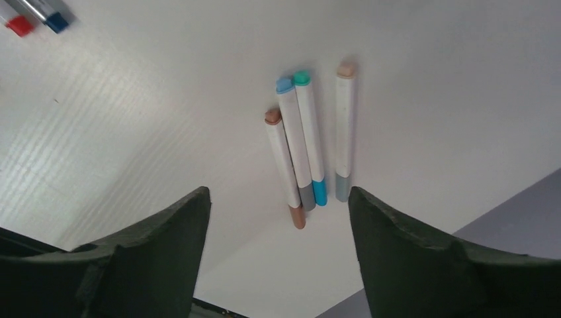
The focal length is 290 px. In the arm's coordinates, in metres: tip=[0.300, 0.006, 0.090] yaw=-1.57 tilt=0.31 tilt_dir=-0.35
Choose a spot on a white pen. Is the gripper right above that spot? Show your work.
White pen: at (345, 71)
Going straight down, the gripper lands at: (269, 127)
Offset right in the picture ≈ 0.053 m
Offset up in the picture ≈ 0.038 m
Picture right, in the arm's axes = (cos(yaw), sin(yaw)) = (cos(-1.57), sin(-1.57)) = (0.001, -1.000)
Picture up, in the arm's axes = (-sin(yaw), cos(yaw)) = (1.000, 0.001)
Move = offset right × picture right + offset up × picture up = 0.053 × (0.001, -1.000) + 0.038 × (1.000, 0.001) = (0.038, -0.053) m
Target = tip + move = (0.300, 0.006) + (0.038, -0.053) = (0.338, -0.047) m
Distance to move = √(0.038² + (-0.053)²) = 0.065 m
Lined up (within 0.02 m)? 0.065 ≥ 0.02, so no
